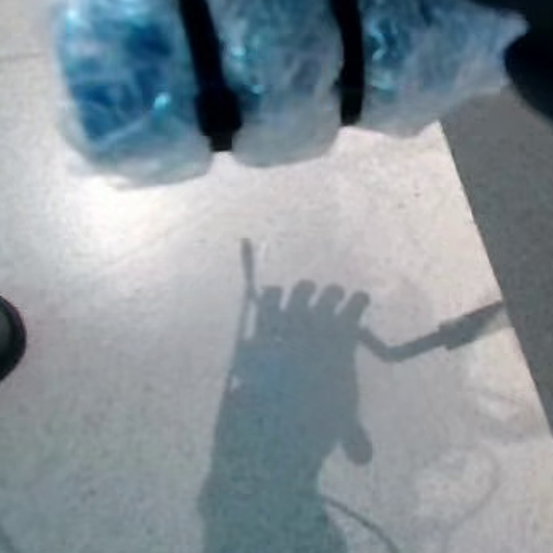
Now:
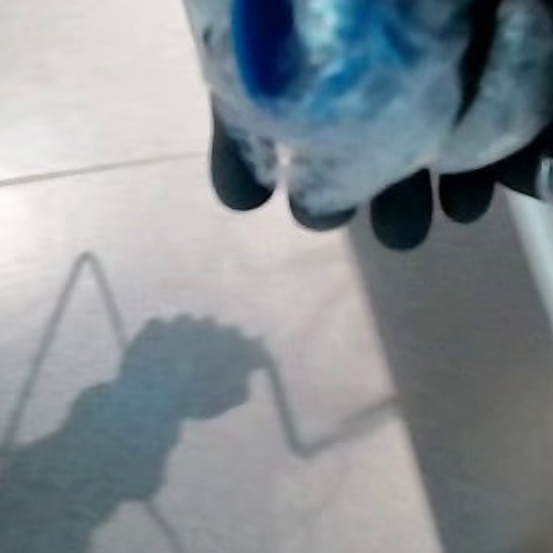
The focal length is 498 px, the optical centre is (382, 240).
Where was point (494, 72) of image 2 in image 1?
moved
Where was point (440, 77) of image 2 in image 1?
moved
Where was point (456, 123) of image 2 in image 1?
moved
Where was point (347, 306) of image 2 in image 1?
[442, 199]
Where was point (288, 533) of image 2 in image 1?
[383, 445]
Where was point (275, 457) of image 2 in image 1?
[365, 360]
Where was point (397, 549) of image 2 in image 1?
[517, 481]
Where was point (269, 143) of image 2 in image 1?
moved
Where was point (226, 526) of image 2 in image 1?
[311, 429]
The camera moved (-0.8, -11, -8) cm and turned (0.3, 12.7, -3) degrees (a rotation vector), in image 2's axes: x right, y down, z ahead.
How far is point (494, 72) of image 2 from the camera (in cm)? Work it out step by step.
Same point in image 1: it moved, so can't triangulate
Depth by eye ≈ 8.1 cm
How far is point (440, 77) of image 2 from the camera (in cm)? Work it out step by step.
Same point in image 1: it moved, so can't triangulate
Depth by eye ≈ 7.6 cm
